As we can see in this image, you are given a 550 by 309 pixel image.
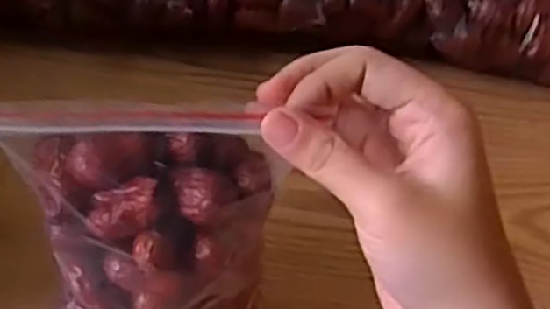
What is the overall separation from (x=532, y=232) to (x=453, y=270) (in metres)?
0.24

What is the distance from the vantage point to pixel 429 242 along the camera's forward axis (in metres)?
0.27

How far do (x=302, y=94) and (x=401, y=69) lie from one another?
0.131 feet

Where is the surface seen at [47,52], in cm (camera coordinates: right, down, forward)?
(-18.3, -8.3, 53.9)

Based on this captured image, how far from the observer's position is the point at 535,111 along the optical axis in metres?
0.56

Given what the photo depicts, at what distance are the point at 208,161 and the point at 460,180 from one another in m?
0.09

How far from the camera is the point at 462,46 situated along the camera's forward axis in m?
0.54

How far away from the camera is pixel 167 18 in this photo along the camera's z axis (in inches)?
19.77

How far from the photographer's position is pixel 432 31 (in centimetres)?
54.4

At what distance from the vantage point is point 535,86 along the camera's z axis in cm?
57.7

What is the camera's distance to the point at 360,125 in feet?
1.08

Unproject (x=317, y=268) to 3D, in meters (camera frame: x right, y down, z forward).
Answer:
(0.024, 0.070, 0.431)

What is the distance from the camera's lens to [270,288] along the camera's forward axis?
0.42 m

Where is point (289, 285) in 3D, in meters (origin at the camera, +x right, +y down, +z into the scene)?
(0.007, 0.080, 0.422)

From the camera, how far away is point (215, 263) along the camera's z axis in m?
0.29
